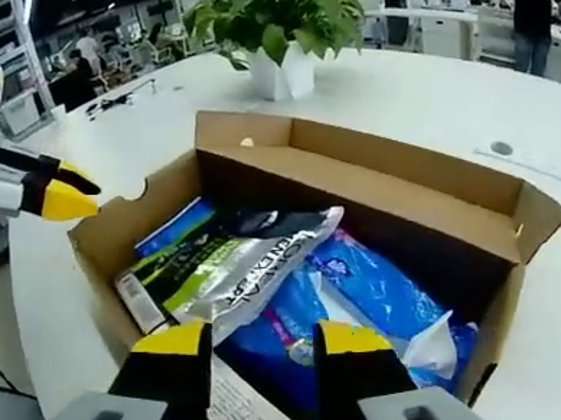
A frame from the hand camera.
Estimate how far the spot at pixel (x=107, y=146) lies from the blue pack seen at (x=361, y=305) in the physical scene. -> ~69.0cm
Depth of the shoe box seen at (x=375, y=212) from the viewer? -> ~18.1cm
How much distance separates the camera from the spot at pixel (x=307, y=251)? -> ~17.3cm
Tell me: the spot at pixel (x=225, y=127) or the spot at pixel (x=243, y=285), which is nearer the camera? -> the spot at pixel (x=243, y=285)
